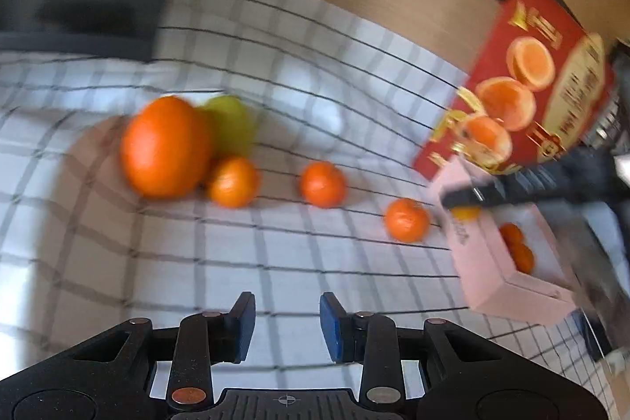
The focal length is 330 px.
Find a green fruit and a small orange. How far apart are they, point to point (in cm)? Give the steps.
Green fruit: at (232, 122), depth ≈ 26.7 cm
Small orange: at (322, 182), depth ≈ 29.3 cm
Offset in the image plane ≈ 9.1 cm
Depth offset = 29.3 - 26.7 = 2.6 cm
Straight-line distance = sqrt(offset in the image plane^2 + depth offset^2) = sqrt(9.1^2 + 2.6^2) = 9.5 cm
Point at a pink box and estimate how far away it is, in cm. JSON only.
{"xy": [494, 288], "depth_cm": 26.7}
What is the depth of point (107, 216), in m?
0.20
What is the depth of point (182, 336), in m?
0.08
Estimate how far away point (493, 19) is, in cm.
34.7
